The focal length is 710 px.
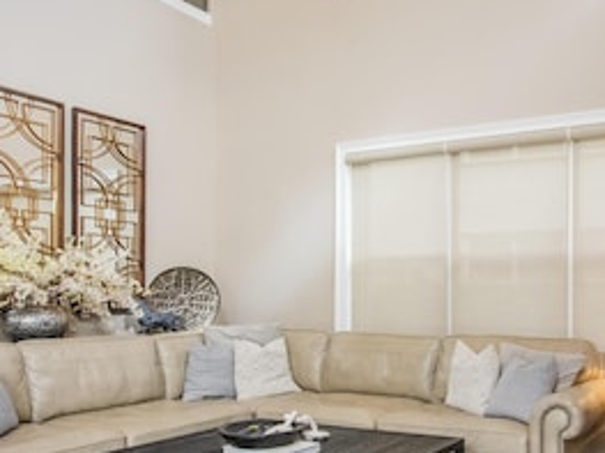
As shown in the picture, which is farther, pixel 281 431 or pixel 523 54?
pixel 523 54

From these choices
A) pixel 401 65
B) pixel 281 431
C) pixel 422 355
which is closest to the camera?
pixel 281 431

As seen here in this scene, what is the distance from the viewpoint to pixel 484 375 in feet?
12.3

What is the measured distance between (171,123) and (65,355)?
2.36m

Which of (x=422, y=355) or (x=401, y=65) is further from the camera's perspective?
(x=401, y=65)

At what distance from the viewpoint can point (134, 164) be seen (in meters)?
5.50

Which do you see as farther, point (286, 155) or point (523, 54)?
point (286, 155)

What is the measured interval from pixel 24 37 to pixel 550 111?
333 centimetres

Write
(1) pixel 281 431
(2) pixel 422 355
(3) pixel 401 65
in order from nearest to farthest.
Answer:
1. (1) pixel 281 431
2. (2) pixel 422 355
3. (3) pixel 401 65

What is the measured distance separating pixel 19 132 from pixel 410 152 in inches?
98.1

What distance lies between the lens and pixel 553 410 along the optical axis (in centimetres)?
316

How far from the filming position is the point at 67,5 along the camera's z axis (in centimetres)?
517

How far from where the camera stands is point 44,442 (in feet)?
10.6

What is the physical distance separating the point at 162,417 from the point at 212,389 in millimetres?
616

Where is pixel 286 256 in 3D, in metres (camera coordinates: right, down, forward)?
(-0.10, 0.25, 5.64)

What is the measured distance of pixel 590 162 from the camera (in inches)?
169

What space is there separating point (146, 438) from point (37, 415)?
0.65 m

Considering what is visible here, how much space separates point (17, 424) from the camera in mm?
3508

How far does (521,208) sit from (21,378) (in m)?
3.06

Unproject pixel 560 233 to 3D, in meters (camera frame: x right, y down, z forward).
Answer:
(1.66, 0.04, 4.36)

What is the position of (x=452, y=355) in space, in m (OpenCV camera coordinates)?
(0.92, 0.79, 4.18)

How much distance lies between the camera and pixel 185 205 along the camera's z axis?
19.3 ft

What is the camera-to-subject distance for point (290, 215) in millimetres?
5633
